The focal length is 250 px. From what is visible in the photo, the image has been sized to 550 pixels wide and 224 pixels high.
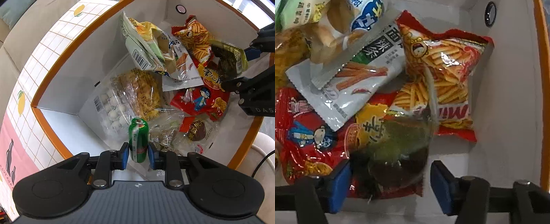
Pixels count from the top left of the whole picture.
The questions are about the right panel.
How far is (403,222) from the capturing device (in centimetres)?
20.0

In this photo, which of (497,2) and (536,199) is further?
(497,2)

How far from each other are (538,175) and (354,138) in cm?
12.7

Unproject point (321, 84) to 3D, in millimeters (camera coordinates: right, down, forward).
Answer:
(-69, -20, 181)

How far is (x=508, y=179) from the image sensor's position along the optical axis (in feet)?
0.502

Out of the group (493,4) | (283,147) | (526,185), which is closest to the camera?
(526,185)

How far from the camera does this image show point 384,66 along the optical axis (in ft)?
0.649

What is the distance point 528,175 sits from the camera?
0.133m

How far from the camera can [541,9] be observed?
13.1 cm

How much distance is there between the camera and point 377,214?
205mm

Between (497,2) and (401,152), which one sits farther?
(497,2)

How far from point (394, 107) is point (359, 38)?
0.196 feet

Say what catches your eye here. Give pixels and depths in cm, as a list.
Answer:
- white cardboard box (534,14): 13.7 cm

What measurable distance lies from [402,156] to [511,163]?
0.234 feet

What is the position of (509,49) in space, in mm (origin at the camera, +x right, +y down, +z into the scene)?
(71, -45, 170)

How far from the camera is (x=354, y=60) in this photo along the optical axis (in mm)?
191

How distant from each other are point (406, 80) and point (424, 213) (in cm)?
11.8

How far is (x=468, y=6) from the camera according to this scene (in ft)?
0.780
